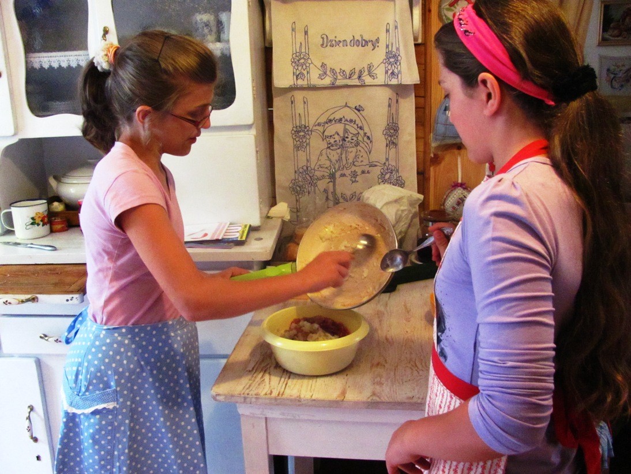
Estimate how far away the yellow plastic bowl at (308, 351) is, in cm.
96.7
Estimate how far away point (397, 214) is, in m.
1.639
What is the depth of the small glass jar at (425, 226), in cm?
163.4
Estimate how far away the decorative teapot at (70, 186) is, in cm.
170.5
